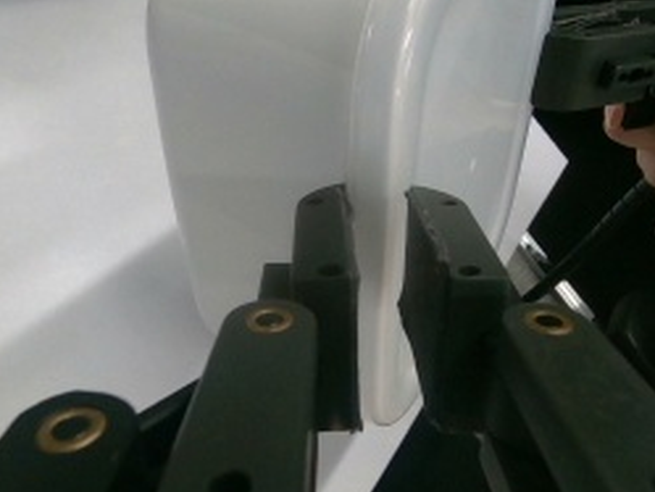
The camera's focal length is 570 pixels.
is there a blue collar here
nope
Point 72,190 and the container at 282,93: which of them is farther from the lens?
point 72,190
Estimate the camera's range to point 422,17. [centimetres]
10.3 cm
Point 51,238 vs point 203,169, which is nearer the lens?
point 203,169
